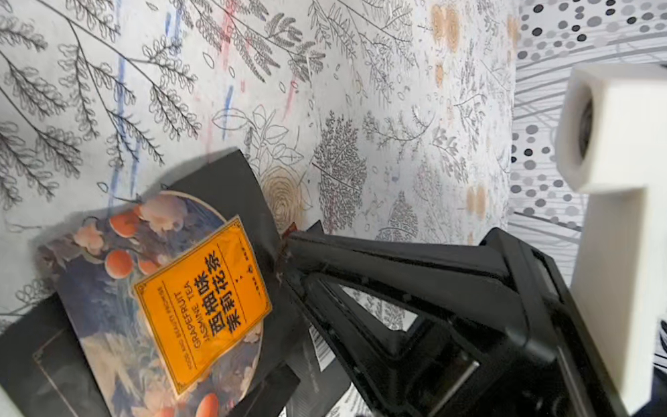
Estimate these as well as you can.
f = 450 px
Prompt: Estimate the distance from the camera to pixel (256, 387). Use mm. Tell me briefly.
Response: Somewhere near 172 mm.

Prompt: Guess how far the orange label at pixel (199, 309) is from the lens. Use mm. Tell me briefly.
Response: 148 mm.

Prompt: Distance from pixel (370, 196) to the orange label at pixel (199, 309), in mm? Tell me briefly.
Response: Somewhere around 167 mm.

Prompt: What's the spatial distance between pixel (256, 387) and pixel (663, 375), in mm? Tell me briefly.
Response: Around 139 mm, point to point.

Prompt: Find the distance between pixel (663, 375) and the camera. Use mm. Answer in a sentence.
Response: It's about 178 mm away.

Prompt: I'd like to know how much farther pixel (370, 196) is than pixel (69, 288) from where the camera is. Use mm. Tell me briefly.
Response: 177 mm, approximately.

